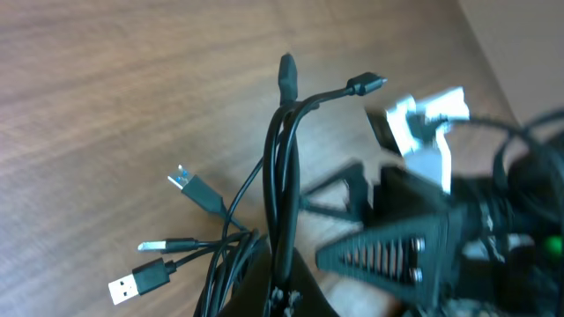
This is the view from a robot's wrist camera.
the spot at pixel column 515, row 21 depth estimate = 64.5 centimetres
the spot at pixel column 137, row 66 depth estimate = 28.3 centimetres
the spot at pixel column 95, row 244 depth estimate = 23.4 centimetres
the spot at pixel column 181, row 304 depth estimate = 25.6 centimetres
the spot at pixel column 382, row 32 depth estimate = 51.0 centimetres
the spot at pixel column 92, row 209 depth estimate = 23.8 centimetres
